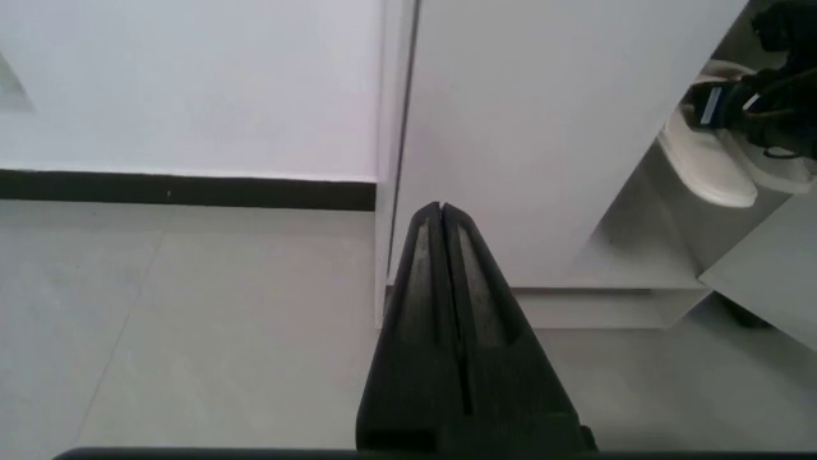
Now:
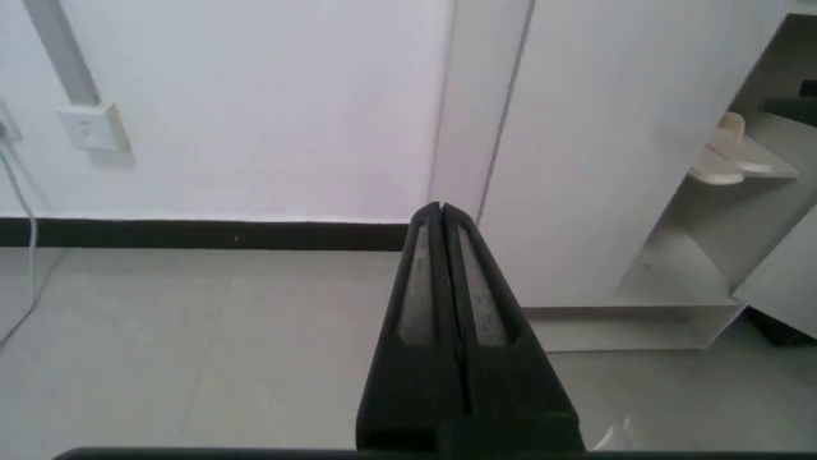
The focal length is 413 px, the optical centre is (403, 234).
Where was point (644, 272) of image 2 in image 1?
[604, 248]
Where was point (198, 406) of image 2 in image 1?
[103, 375]
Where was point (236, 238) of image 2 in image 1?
[162, 193]
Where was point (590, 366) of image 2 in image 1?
hidden
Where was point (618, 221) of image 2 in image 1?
[558, 196]
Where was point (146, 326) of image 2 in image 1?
[58, 287]
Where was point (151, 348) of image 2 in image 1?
[61, 310]
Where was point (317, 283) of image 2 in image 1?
[248, 244]
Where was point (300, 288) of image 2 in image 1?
[229, 249]
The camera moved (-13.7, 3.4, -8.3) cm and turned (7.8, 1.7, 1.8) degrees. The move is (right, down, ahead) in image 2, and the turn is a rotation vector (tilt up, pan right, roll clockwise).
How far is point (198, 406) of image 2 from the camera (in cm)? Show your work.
In image 1: (103, 375)
Lens distortion: small
With the camera's turn undone = (103, 375) rotated by (-7.8, -1.7, -1.8) degrees = (70, 456)
Shift in x = 70 − 198 = -128 px
Pixels from centre = 70 − 403 = -333 px
Depth = (focal length × move right − pixels from centre × move ahead) / shift = (413 × (-13.7) − (-333) × (-8.3)) / (-128) = (-5658.1 − 2763.9) / (-128) = -8422 / (-128) = 65.8 cm
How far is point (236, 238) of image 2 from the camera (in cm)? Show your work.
In image 1: (162, 193)
Lens distortion: small
With the camera's turn undone = (162, 193) rotated by (-7.8, -1.7, -1.8) degrees = (146, 257)
Shift in x = 146 − 236 = -90 px
Pixels from centre = 146 − 403 = -257 px
Depth = (focal length × move right − pixels from centre × move ahead) / shift = (413 × (-13.7) − (-257) × (-8.3)) / (-90) = (-5658.1 − 2133.1) / (-90) = -7791.2 / (-90) = 86.6 cm
